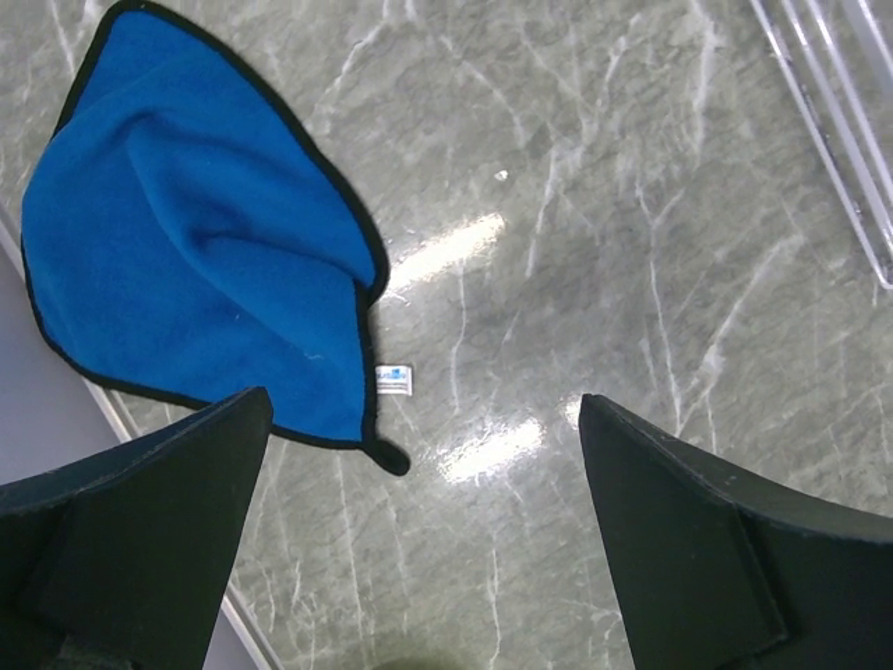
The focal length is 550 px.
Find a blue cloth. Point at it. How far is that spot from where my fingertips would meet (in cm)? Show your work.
Where the fingertips would meet: at (422, 403), depth: about 14.9 cm
Blue cloth: at (205, 261), depth: about 33.6 cm
Forward = object depth - fingertip depth = 33.6 - 14.9 = 18.7 cm
Right of the fingertips: about -14.2 cm
Down from the fingertips: about -6.5 cm
Straight-line distance = sqrt(forward^2 + right^2 + down^2) = sqrt(18.7^2 + (-14.2)^2 + (-6.5)^2) = 24.4 cm
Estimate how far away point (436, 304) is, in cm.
36.7
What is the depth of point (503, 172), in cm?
34.8
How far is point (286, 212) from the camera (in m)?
0.356
